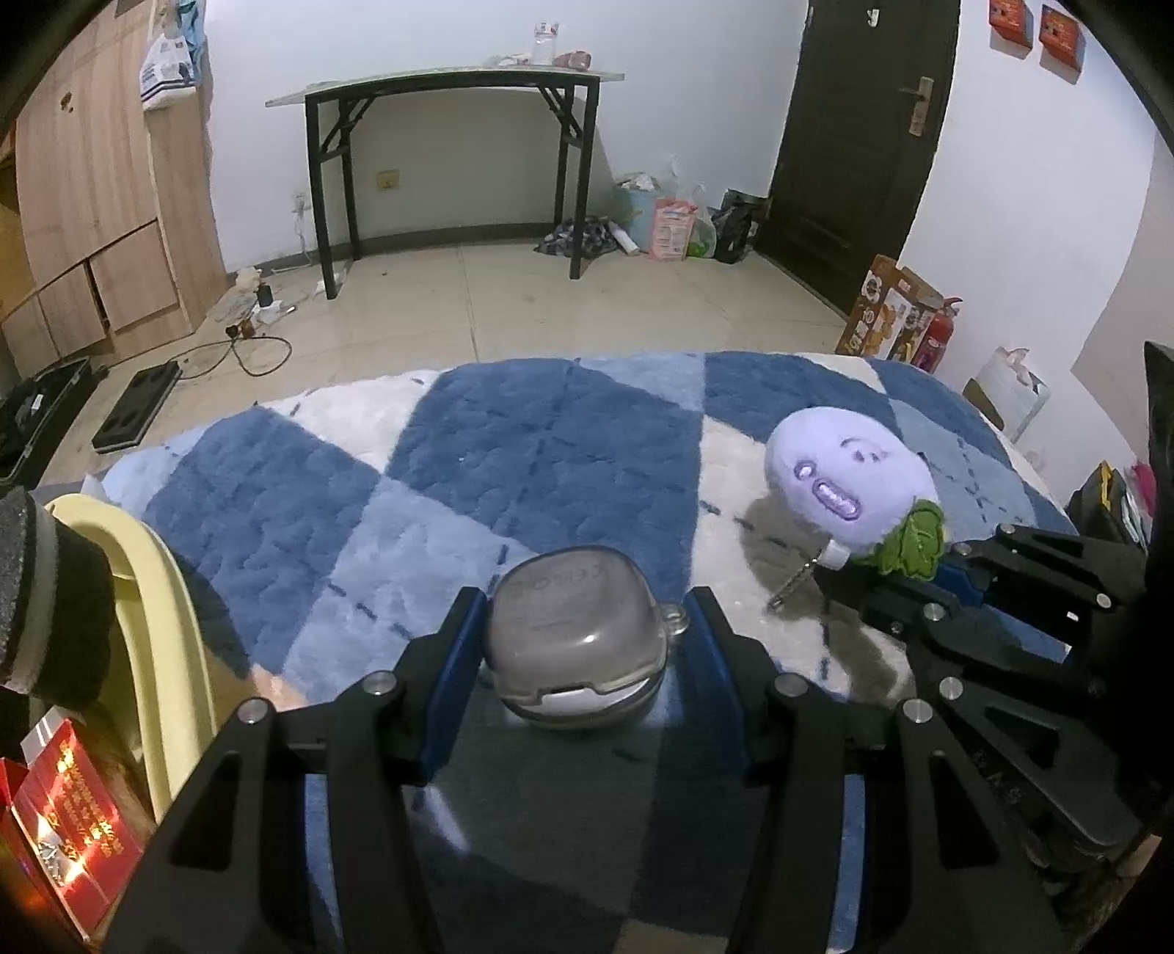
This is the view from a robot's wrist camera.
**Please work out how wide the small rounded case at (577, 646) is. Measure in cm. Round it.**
About 5 centimeters

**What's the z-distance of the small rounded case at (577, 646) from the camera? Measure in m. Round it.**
About 0.10 meters

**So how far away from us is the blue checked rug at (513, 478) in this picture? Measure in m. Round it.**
About 0.20 meters

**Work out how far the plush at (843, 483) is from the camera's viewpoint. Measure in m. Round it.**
About 0.13 meters

